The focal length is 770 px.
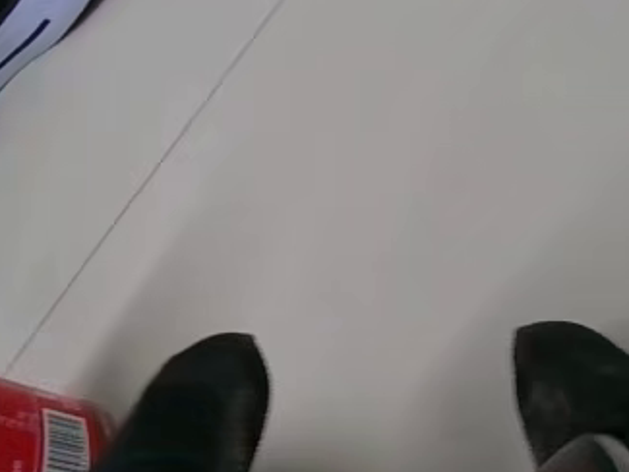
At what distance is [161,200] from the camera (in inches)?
10.03

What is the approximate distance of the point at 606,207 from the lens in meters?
0.133

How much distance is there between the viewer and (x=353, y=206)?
0.598ft

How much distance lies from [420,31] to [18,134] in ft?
0.891

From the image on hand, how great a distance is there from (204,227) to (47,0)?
21.1 centimetres

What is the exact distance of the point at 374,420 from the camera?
0.471ft

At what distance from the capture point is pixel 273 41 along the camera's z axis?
24.4cm

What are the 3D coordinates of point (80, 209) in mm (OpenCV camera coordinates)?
(-92, -10, 301)

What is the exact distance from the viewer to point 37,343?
0.281 metres

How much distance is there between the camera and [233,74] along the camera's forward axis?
0.255 metres

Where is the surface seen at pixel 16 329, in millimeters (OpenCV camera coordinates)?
(-118, 38, 299)

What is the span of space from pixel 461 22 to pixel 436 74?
1.4cm

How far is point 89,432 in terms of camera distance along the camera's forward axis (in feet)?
0.647

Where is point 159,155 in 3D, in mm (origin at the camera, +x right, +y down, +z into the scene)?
(-54, -28, 270)

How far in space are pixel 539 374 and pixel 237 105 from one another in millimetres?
168

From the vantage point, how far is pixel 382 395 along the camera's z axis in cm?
14.5
